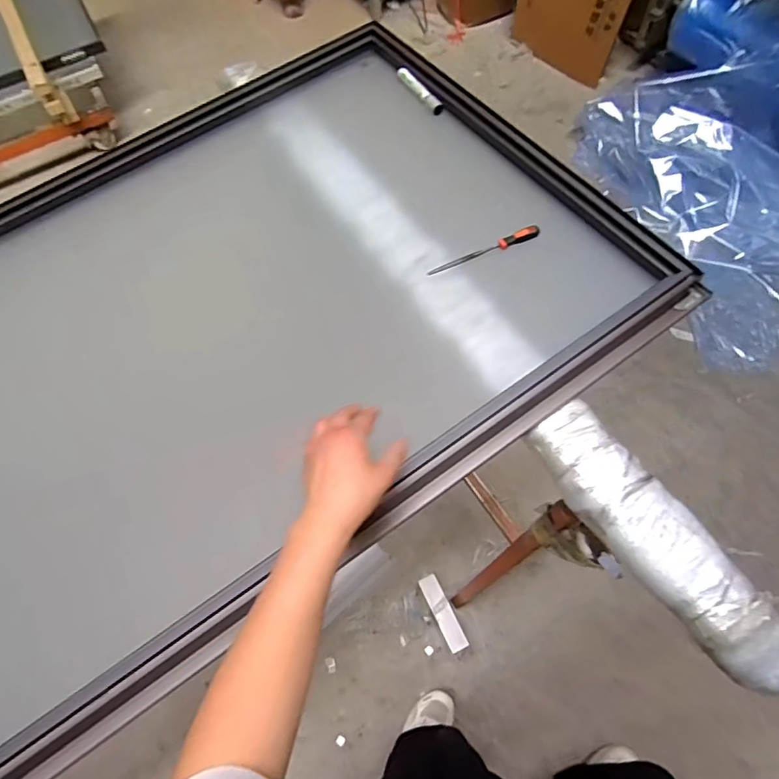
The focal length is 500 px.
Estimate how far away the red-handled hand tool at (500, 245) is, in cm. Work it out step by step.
Edges: (427, 273), (539, 229)
Real size parallel to the image plane ≈ 16.8 cm
Size in the image = sqrt((539 - 427)^2 + (273 - 229)^2) = 120 px
Depth = focal length * real size / size in the image = 500 * 16.8 / 120 = 70.0 cm
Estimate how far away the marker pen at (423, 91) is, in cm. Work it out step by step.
Edges: (397, 69), (441, 112)
Real size parallel to the image plane ≈ 10.5 cm
Size in the image = sqrt((441 - 397)^2 + (112 - 69)^2) = 62 px
Depth = focal length * real size / size in the image = 500 * 10.5 / 62 = 84.7 cm
